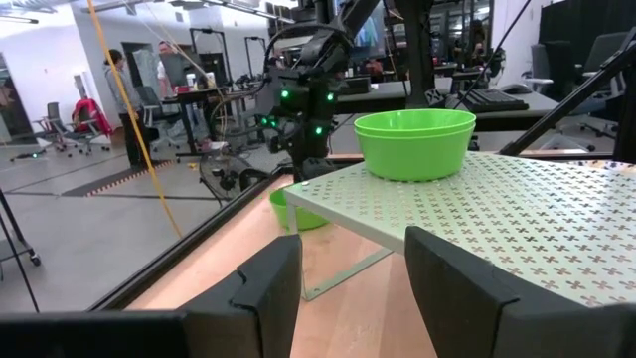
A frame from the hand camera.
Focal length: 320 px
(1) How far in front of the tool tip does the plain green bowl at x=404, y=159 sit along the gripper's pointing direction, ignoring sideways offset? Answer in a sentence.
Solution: Only counting the approach direction, the plain green bowl at x=404, y=159 is forward of the fingertip plane by 18.1 cm.
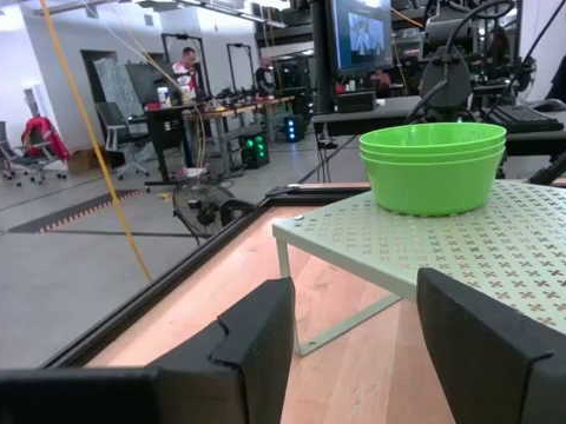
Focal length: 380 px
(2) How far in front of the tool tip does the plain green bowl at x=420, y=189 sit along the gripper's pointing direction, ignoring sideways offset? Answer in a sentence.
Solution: Only counting the approach direction, the plain green bowl at x=420, y=189 is forward of the fingertip plane by 17.9 cm.
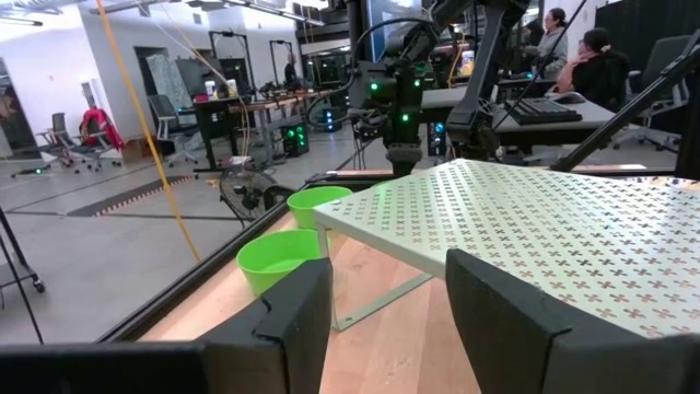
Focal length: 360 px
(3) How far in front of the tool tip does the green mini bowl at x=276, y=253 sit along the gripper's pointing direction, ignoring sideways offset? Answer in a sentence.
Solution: Only counting the approach direction, the green mini bowl at x=276, y=253 is forward of the fingertip plane by 33.8 cm.
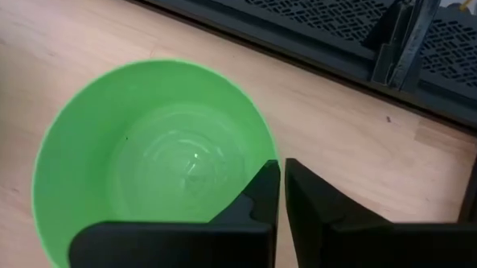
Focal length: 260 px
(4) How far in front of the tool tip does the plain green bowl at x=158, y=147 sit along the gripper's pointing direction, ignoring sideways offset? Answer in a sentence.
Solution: Only counting the approach direction, the plain green bowl at x=158, y=147 is forward of the fingertip plane by 4.5 cm.
